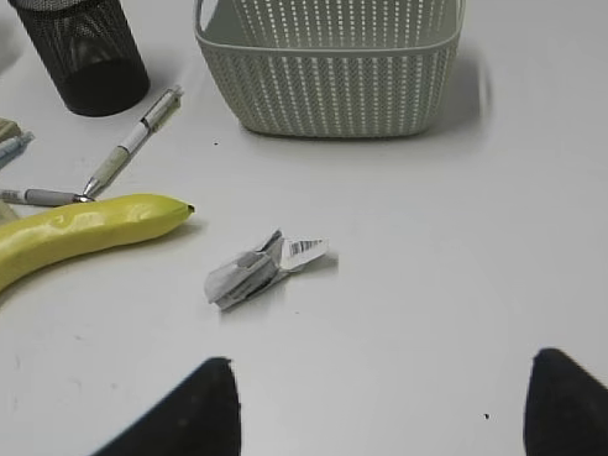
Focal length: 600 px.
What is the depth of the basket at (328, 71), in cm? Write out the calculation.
Physical span ≈ 18.6 cm
Edges: (209, 68), (451, 68)
Apparent span = 451 - 209 = 242 px
Distance = focal length · physical span / apparent span = 600 · 18.6 / 242 = 46.1 cm
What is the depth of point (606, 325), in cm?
39.1
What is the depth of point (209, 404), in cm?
10.0
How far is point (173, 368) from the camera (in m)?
0.383
